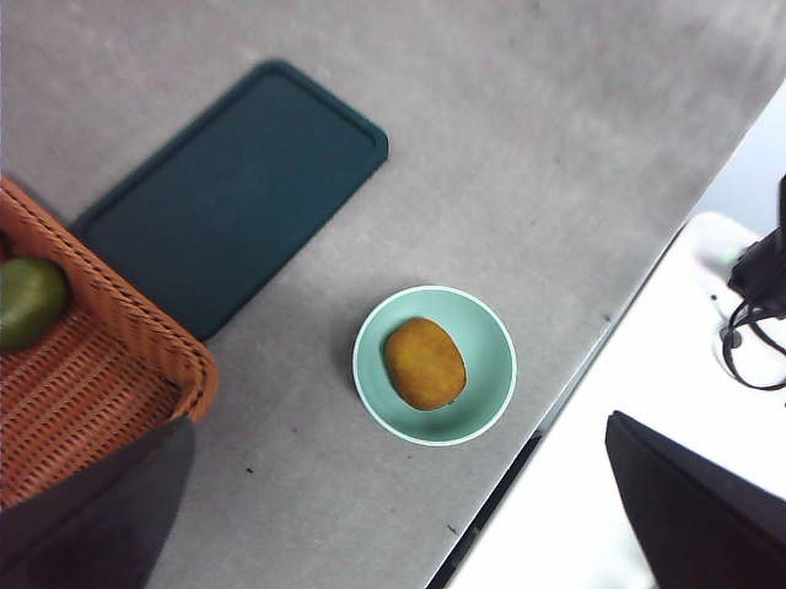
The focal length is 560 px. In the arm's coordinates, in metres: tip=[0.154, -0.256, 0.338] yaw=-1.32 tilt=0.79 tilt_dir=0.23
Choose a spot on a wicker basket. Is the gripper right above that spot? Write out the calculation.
Wicker basket: at (116, 371)
Spot straight below the gripper: (397, 514)
Error right in the picture ≈ -0.219 m
Error up in the picture ≈ 0.105 m
Picture right, in the arm's axes = (cos(yaw), sin(yaw)) = (cos(-1.32), sin(-1.32)) = (0.248, -0.969)
Picture up, in the arm's axes = (-sin(yaw), cos(yaw)) = (0.969, 0.248)
Move = error right * picture right + error up * picture up = -0.219 * (0.248, -0.969) + 0.105 * (0.969, 0.248) = (0.047, 0.238) m
New position = tip + move = (0.154, -0.256) + (0.047, 0.238) = (0.201, -0.018) m
Length of the move = sqrt(0.047^2 + 0.238^2) = 0.243 m
Lined up (within 0.02 m)? 0.243 >= 0.02, so no
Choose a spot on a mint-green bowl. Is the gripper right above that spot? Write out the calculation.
Mint-green bowl: at (482, 338)
Spot straight below the gripper: (397, 514)
Error right in the picture ≈ 0.067 m
Error up in the picture ≈ 0.127 m
Picture right, in the arm's axes = (cos(yaw), sin(yaw)) = (cos(-1.32), sin(-1.32)) = (0.248, -0.969)
Picture up, in the arm's axes = (-sin(yaw), cos(yaw)) = (0.969, 0.248)
Move = error right * picture right + error up * picture up = 0.067 * (0.248, -0.969) + 0.127 * (0.969, 0.248) = (0.140, -0.033) m
New position = tip + move = (0.154, -0.256) + (0.140, -0.033) = (0.294, -0.289) m
Length of the move = sqrt(0.140^2 + (-0.033)^2) = 0.144 m
Lined up (within 0.02 m)? 0.144 >= 0.02, so no
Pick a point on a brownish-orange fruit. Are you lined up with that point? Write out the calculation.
Brownish-orange fruit: at (424, 361)
Spot straight below the gripper: (397, 514)
Error right in the picture ≈ 0.021 m
Error up in the picture ≈ 0.105 m
Picture right, in the arm's axes = (cos(yaw), sin(yaw)) = (cos(-1.32), sin(-1.32)) = (0.248, -0.969)
Picture up, in the arm's axes = (-sin(yaw), cos(yaw)) = (0.969, 0.248)
Move = error right * picture right + error up * picture up = 0.021 * (0.248, -0.969) + 0.105 * (0.969, 0.248) = (0.107, 0.006) m
New position = tip + move = (0.154, -0.256) + (0.107, 0.006) = (0.261, -0.250) m
Length of the move = sqrt(0.107^2 + 0.006^2) = 0.107 m
Lined up (within 0.02 m)? 0.107 >= 0.02, so no
